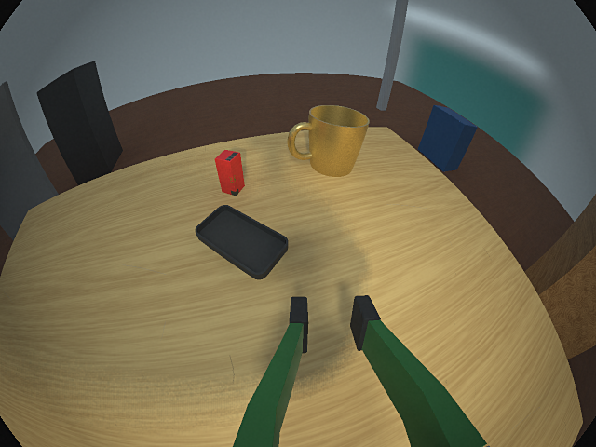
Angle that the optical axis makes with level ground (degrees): 49°
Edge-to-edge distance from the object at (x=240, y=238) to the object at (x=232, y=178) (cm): 2.6 cm
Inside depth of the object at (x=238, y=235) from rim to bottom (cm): 0.8 cm
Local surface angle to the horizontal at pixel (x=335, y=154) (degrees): 84°
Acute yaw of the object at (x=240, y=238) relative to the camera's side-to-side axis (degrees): 32°
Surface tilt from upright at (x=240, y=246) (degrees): 90°
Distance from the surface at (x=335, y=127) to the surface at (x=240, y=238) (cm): 16.6 cm
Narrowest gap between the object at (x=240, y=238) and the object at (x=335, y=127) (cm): 10.8 cm
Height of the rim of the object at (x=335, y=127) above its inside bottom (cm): 7.7 cm
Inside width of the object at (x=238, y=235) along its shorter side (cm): 4.7 cm
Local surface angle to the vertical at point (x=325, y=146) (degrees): 5°
